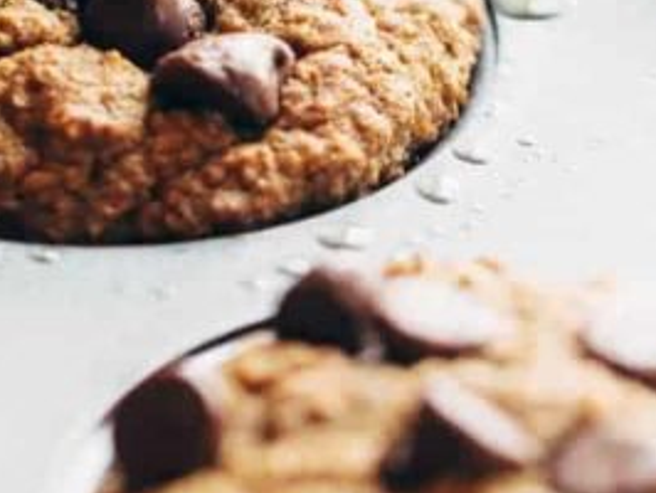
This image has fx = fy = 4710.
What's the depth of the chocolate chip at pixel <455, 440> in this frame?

Roughly 0.387m.

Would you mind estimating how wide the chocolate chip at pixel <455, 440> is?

Roughly 0.012m.

